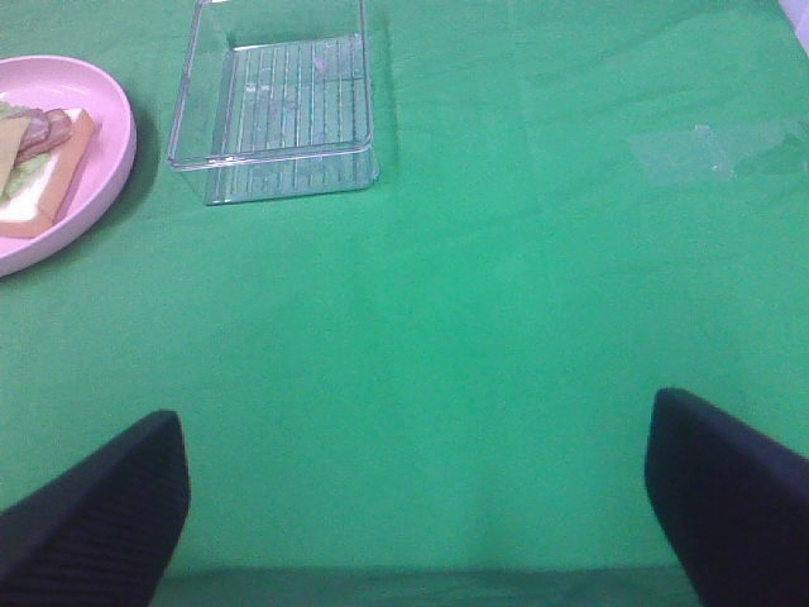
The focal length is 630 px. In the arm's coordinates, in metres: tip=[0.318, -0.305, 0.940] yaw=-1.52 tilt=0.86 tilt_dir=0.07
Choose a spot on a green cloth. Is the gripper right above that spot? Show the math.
Green cloth: pixel (411, 367)
Where the gripper would land: (402, 553)
Gap right in the picture ≈ 0.005 m
Gap up in the picture ≈ 0.098 m
Picture right, in the arm's axes = (cos(yaw), sin(yaw)) = (cos(-1.52), sin(-1.52)) = (0.051, -0.999)
Picture up, in the arm's axes = (-sin(yaw), cos(yaw)) = (0.999, 0.051)
Move = gap right * picture right + gap up * picture up = 0.005 * (0.051, -0.999) + 0.098 * (0.999, 0.051) = (0.098, 0.000) m
Target = tip + move = (0.318, -0.305) + (0.098, 0.000) = (0.416, -0.305) m
Length of the move = sqrt(0.098^2 + 0.000^2) = 0.098 m
Lined up (within 0.02 m)? 0.098 >= 0.02, so no
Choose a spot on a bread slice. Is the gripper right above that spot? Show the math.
Bread slice: pixel (29, 214)
Where the gripper would land: (402, 553)
Gap right in the picture ≈ -0.242 m
Gap up in the picture ≈ 0.207 m
Picture right, in the arm's axes = (cos(yaw), sin(yaw)) = (cos(-1.52), sin(-1.52)) = (0.051, -0.999)
Picture up, in the arm's axes = (-sin(yaw), cos(yaw)) = (0.999, 0.051)
Move = gap right * picture right + gap up * picture up = -0.242 * (0.051, -0.999) + 0.207 * (0.999, 0.051) = (0.194, 0.252) m
Target = tip + move = (0.318, -0.305) + (0.194, 0.252) = (0.512, -0.053) m
Length of the move = sqrt(0.194^2 + 0.252^2) = 0.318 m
Lined up (within 0.02 m)? 0.318 >= 0.02, so no
